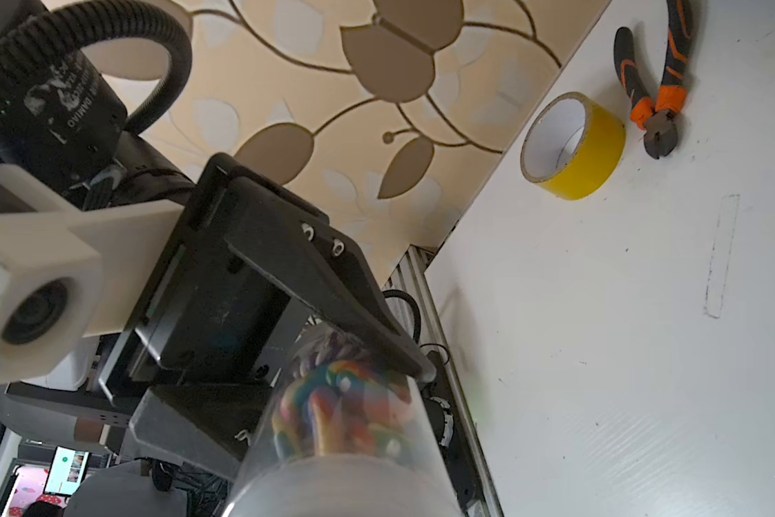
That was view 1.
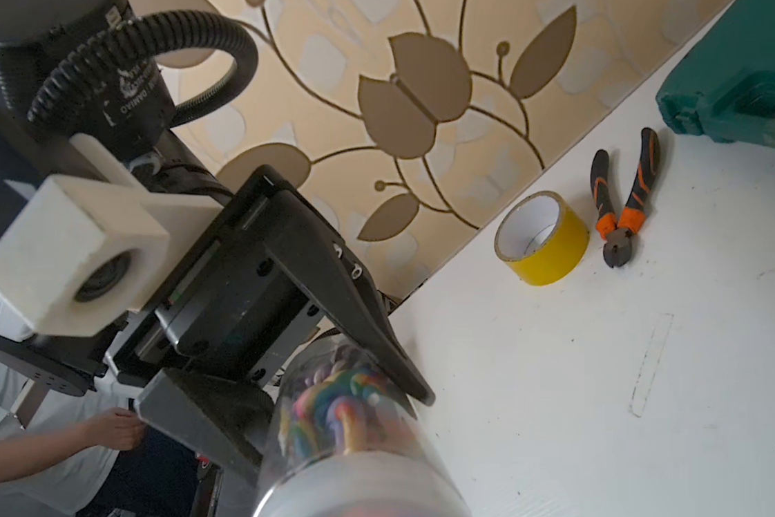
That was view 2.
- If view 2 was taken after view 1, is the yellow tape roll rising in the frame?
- no
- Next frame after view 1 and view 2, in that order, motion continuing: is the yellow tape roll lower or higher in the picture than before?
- lower
